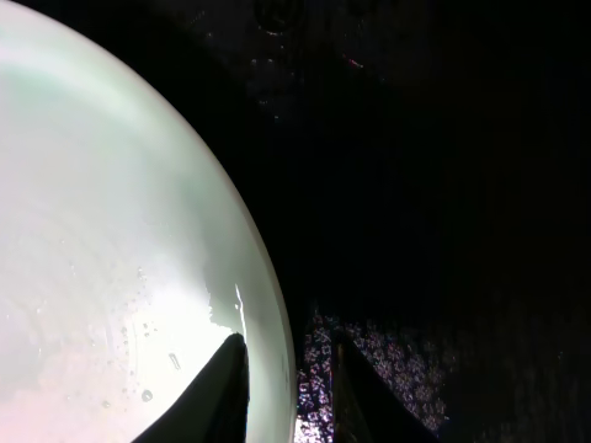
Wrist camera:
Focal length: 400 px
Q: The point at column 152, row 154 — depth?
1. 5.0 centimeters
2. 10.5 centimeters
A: 2
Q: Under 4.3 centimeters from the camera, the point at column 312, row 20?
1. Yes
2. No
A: 2
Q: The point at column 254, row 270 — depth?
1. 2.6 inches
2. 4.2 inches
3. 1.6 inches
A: 2
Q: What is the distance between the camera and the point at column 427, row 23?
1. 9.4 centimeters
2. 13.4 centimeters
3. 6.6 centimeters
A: 1
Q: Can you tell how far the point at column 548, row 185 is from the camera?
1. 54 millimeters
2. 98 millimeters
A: 2
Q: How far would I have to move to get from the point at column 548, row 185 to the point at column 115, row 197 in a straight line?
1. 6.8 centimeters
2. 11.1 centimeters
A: 2
